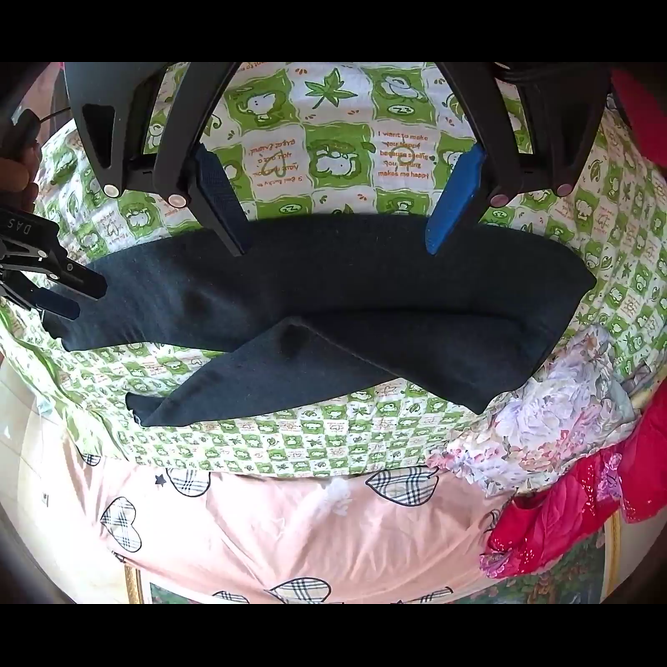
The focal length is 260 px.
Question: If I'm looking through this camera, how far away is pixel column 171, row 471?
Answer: Pixel column 171, row 471 sits about 52.7 centimeters away.

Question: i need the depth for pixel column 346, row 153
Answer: Its depth is about 13.9 centimeters.

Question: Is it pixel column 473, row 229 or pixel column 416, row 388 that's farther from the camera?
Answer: Pixel column 416, row 388 is the farther one.

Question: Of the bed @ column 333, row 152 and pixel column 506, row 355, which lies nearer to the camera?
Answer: The bed @ column 333, row 152 is closer.

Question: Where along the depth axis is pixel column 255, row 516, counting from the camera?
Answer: I'd estimate 46.2 centimeters.

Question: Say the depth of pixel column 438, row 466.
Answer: I'd say 53.9 centimeters.

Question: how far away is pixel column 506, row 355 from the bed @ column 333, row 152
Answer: They're about 25.0 centimeters apart.

